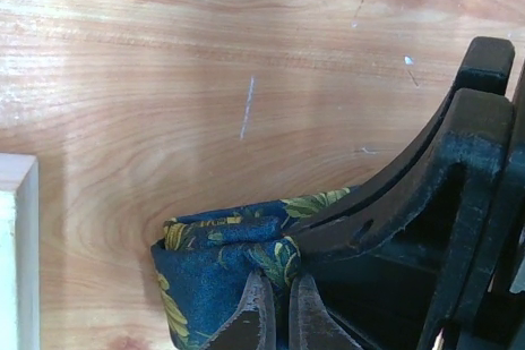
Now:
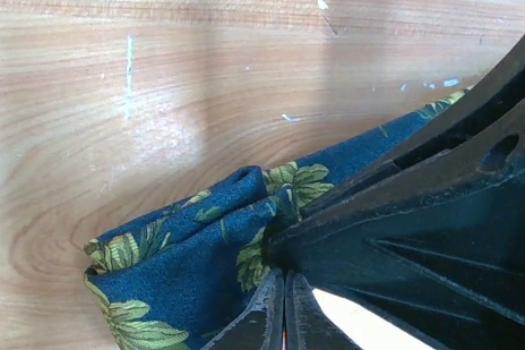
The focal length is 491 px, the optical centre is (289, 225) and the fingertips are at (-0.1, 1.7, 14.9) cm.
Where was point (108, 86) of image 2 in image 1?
[231, 113]
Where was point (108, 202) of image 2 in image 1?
[217, 201]
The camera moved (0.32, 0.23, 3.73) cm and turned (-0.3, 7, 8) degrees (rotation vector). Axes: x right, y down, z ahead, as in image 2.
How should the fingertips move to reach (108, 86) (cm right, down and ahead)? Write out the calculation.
In image 1: (231, 113)
Lens distortion: small
Corrected for the turn = (231, 113) rotated by (0.3, -7, -8) degrees = (153, 121)
Parallax in x = 153 - 108 = 45 px
Pixels from centre = 153 - 289 = -136 px
Depth = (focal length * move right - pixels from centre * move ahead) / parallax = (491 * 0.32 - (-136) * 3.73) / 45 = (157.12 - (-507.28)) / 45 = 664.4 / 45 = 14.8 cm
Right of the camera = (x - centre x) * depth / focal length = (108 - 289) * 14.8 / 491 = -5.5 cm
Down from the camera = (y - centre y) * depth / focal length = (86 - 225) * 14.8 / 491 = -4.2 cm
From the fingertips = (right, down, depth) - fingertips = (-5.5, -4.2, 14.8) - (-0.1, 1.7, 14.9) = (-5.4, -5.9, -0.1) cm
Between the fingers? no
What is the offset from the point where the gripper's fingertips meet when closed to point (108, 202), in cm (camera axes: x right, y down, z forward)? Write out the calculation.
In image 1: (217, 201)
Lens distortion: small
Corrected for the turn = (217, 201) rotated by (0.3, -7, -8) degrees = (152, 213)
Parallax in x = 152 - 108 = 44 px
Pixels from centre = 152 - 289 = -137 px
Depth = (focal length * move right - pixels from centre * move ahead) / parallax = (491 * 0.32 - (-137) * 3.73) / 44 = (157.12 - (-511.01)) / 44 = 668.13 / 44 = 15.2 cm
Right of the camera = (x - centre x) * depth / focal length = (108 - 289) * 15.2 / 491 = -5.6 cm
Down from the camera = (y - centre y) * depth / focal length = (202 - 225) * 15.2 / 491 = -0.7 cm
From the fingertips = (right, down, depth) - fingertips = (-5.6, -0.7, 15.2) - (-0.1, 1.7, 14.9) = (-5.5, -2.4, 0.3) cm
Between the fingers? no
